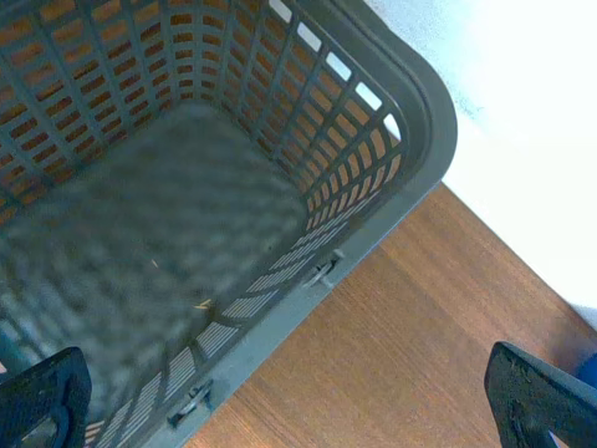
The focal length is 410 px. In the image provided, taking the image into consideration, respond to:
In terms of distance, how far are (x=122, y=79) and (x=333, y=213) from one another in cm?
24.8

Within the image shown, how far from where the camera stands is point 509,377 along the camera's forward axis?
86mm

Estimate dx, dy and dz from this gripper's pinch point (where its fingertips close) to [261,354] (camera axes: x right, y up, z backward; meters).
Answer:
(-0.017, -0.037, -0.124)

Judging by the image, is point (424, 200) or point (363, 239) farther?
point (424, 200)

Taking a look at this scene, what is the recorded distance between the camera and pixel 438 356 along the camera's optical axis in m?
0.54

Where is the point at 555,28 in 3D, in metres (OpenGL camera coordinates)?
(0.235, 0.179, -0.370)

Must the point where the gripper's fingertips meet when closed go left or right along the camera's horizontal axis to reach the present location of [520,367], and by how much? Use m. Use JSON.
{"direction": "right", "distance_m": 0.048}

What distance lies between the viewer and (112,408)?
0.41 m

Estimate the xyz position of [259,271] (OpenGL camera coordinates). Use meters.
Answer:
(-0.047, -0.057, -0.478)

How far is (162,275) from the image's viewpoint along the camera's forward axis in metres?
0.45

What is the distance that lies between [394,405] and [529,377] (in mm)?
477

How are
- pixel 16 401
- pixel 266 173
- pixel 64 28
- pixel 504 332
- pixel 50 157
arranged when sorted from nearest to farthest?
pixel 16 401
pixel 64 28
pixel 50 157
pixel 266 173
pixel 504 332

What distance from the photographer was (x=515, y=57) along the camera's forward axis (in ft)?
1.36

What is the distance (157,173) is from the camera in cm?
48.1

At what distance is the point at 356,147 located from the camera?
372 millimetres

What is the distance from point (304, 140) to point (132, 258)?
0.23 meters

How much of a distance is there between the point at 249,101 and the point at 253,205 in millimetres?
123

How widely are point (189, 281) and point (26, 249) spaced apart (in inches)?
6.95

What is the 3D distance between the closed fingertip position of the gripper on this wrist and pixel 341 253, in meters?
0.15

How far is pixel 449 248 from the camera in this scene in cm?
58.4

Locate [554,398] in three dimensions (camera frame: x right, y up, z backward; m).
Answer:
(0.045, -0.031, -0.072)

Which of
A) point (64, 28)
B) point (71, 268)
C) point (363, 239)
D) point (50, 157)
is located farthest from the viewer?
point (71, 268)

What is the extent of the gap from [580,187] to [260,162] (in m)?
0.38

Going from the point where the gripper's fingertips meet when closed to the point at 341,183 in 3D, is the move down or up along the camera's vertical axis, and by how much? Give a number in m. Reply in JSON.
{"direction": "up", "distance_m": 0.075}

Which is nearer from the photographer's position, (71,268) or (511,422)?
(511,422)

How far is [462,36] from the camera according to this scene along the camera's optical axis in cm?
43.8

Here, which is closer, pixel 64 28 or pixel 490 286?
pixel 64 28
